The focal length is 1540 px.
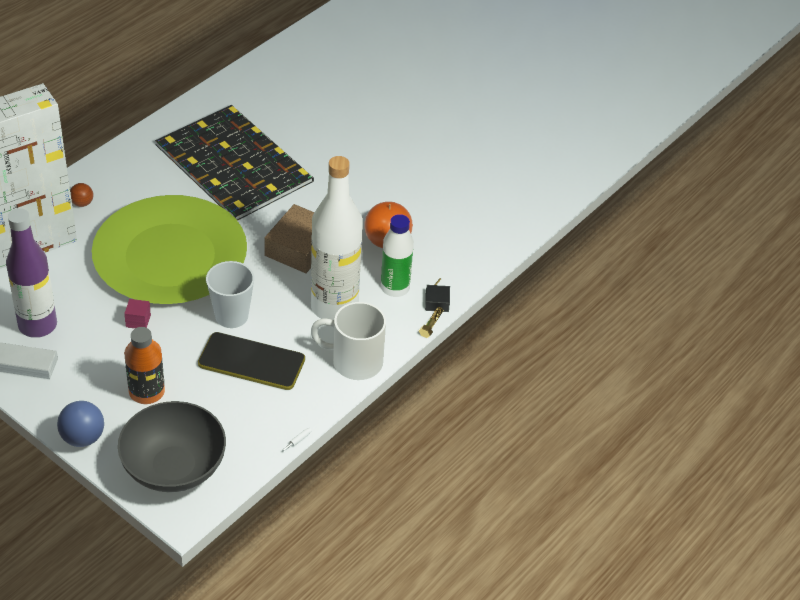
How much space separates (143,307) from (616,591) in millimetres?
1044

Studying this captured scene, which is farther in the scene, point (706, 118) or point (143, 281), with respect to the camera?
point (706, 118)

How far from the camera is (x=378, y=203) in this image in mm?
2517

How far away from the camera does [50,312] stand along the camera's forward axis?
92.13 inches

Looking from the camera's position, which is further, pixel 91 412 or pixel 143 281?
pixel 143 281

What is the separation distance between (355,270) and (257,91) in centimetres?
58.3

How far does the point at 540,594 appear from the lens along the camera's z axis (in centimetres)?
279.4

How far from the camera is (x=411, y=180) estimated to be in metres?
2.647

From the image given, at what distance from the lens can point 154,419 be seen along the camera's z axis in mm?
2225

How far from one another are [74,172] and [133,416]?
0.592m

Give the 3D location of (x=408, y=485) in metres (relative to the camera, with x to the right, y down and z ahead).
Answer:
(0.016, 0.356, 2.946)

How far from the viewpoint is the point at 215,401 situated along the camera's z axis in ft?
7.518

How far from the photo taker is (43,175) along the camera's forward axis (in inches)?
93.35

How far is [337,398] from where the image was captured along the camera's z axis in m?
2.308

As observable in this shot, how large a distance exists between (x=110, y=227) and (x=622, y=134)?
3.036 feet

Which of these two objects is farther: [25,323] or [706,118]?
[706,118]

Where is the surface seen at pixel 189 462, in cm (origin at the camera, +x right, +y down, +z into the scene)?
(-30.2, 23.3, 220.7)
